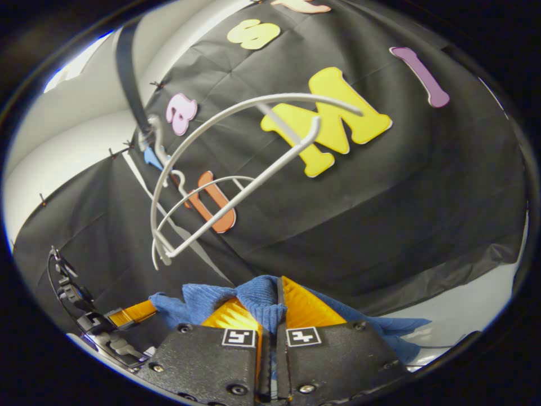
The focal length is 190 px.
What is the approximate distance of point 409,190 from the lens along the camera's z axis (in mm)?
464

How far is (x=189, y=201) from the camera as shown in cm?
87.5

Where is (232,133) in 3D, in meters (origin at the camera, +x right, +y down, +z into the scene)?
(-0.144, -0.301, 0.630)

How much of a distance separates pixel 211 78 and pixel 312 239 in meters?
0.885

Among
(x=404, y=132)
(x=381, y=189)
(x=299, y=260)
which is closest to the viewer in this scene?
(x=404, y=132)

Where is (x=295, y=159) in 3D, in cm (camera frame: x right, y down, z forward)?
(8.0, -16.3, 57.4)

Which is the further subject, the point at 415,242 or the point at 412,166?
the point at 415,242

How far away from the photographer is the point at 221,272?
3.205 feet

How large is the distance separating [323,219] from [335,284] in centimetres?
45.8

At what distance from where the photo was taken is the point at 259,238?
78.4 centimetres

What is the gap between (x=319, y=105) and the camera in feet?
1.510

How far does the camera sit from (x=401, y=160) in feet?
1.419

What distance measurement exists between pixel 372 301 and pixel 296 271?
58.7cm

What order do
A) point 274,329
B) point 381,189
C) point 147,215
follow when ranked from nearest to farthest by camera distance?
point 274,329, point 381,189, point 147,215

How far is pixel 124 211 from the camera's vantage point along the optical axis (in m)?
0.813

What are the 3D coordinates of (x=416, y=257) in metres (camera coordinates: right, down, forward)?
(0.672, 0.278, 0.593)

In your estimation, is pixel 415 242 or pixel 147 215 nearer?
pixel 415 242

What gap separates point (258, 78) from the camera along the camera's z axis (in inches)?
19.93

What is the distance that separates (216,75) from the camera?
55.4cm

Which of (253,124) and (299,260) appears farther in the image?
(299,260)

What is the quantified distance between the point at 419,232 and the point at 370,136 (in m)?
0.464

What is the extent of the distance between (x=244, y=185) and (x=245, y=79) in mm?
481

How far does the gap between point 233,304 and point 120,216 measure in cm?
111.5
